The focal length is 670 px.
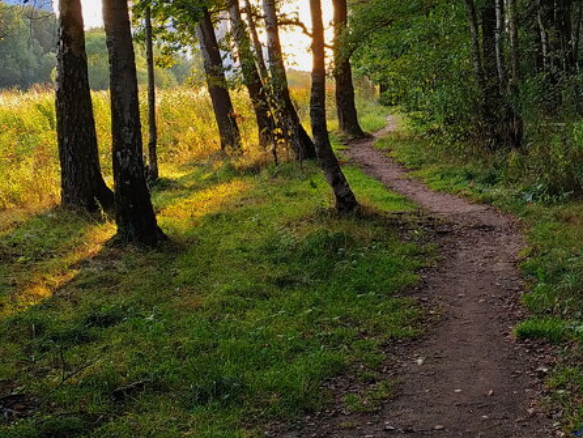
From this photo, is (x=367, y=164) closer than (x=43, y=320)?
No

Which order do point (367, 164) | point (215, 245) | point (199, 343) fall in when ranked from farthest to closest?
point (367, 164), point (215, 245), point (199, 343)

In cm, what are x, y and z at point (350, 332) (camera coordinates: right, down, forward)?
(61, 105, 666)

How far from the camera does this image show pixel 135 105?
9.28 meters

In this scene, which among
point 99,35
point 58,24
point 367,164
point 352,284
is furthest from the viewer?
point 99,35

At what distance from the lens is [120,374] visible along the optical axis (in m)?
5.96

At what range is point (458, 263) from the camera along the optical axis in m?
8.58

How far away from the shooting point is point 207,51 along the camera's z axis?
54.8 feet

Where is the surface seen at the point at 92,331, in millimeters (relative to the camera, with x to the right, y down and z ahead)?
(-1726, 959, 6938)

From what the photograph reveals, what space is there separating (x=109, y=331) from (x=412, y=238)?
171 inches

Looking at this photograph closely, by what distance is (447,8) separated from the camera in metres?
15.9

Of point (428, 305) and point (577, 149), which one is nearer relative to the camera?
point (428, 305)

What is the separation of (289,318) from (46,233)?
5.02 meters

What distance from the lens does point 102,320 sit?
7226mm

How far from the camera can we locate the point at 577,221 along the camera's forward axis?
8.77 meters

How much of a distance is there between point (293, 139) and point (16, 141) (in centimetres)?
659

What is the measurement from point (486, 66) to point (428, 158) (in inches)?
113

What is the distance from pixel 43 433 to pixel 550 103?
511 inches

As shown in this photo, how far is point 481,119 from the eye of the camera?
1475 cm

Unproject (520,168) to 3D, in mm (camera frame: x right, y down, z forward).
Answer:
(4221, -898, 11818)

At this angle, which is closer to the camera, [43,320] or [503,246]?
[43,320]

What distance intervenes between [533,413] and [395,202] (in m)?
7.22

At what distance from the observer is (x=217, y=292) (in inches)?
301
